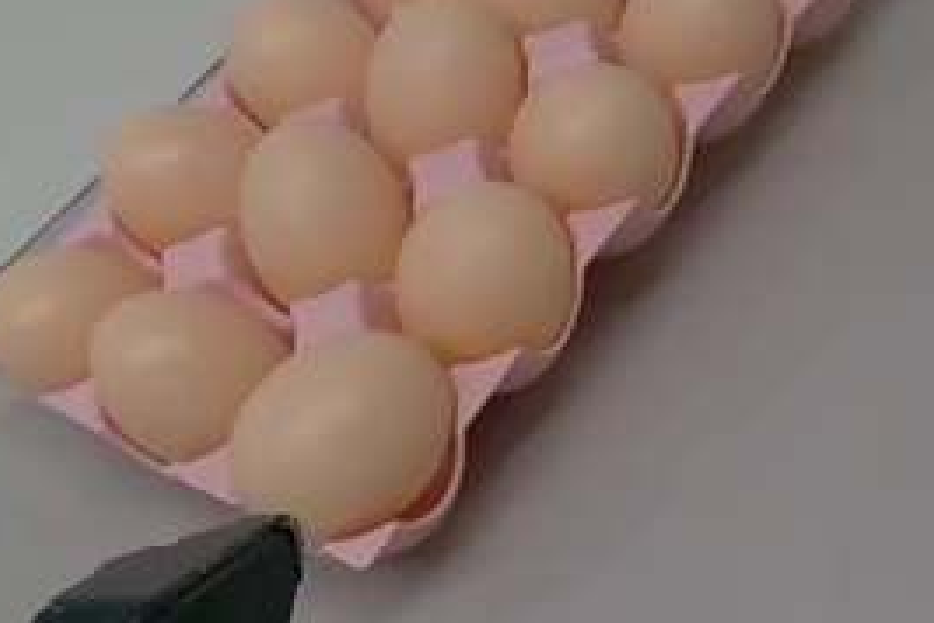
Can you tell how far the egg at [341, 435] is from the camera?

28.2cm

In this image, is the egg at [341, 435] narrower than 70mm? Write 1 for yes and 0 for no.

1

